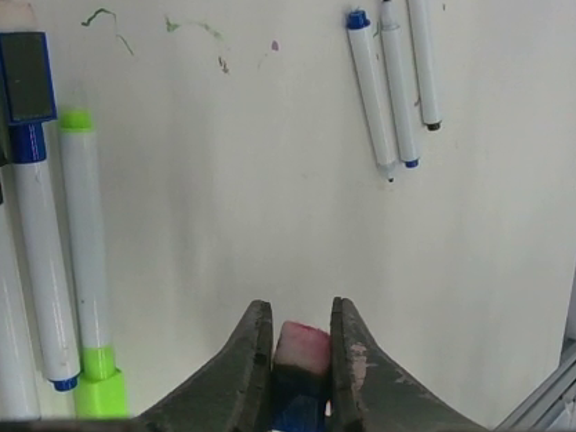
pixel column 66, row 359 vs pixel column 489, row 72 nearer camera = pixel column 66, row 359
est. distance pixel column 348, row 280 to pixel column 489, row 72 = 6.6 inches
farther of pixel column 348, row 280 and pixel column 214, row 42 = pixel column 348, row 280
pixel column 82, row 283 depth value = 7.2 inches
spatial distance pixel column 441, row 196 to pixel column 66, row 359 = 9.2 inches
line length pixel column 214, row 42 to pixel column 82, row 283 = 3.6 inches
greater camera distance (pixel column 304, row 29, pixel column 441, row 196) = pixel column 441, row 196
